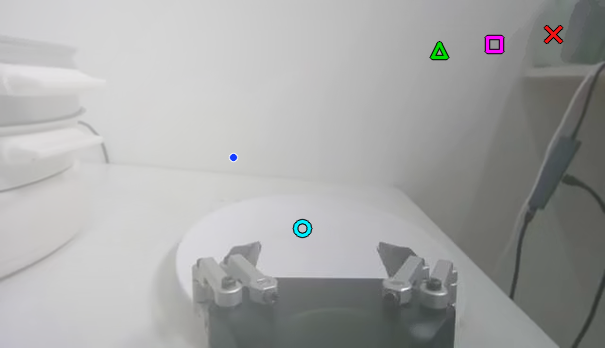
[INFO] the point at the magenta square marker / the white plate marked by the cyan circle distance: 534 millimetres
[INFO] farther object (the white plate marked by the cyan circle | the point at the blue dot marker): the point at the blue dot marker
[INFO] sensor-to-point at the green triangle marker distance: 609 millimetres
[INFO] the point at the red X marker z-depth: 583 millimetres
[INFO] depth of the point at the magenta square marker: 611 millimetres
